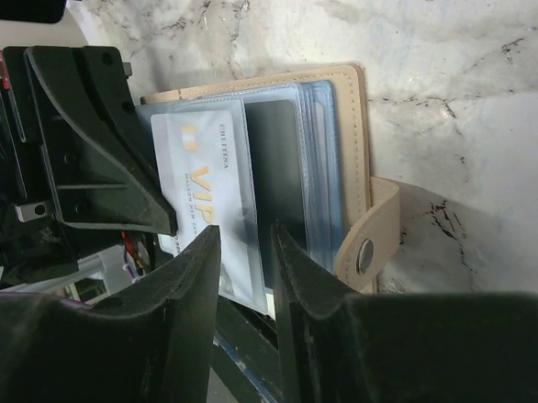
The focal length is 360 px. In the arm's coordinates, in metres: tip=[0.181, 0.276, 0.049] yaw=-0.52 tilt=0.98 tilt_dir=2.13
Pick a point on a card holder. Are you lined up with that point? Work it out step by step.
Card holder: at (382, 201)
Going straight down, the gripper lands at: (247, 230)
Offset right in the picture ≈ 0.048 m
Offset up in the picture ≈ 0.030 m
Picture right, in the arm's axes = (cos(yaw), sin(yaw)) = (cos(-0.52), sin(-0.52)) = (0.868, -0.497)
Picture up, in the arm's axes = (-sin(yaw), cos(yaw)) = (0.497, 0.868)
Move = offset right × picture right + offset up × picture up = 0.048 × (0.868, -0.497) + 0.030 × (0.497, 0.868) = (0.057, 0.002) m
Target = tip + move = (0.181, 0.276) + (0.057, 0.002) = (0.238, 0.278) m
Length of the move = √(0.057² + 0.002²) = 0.057 m
Lined up (within 0.02 m)? 0.057 ≥ 0.02, so no
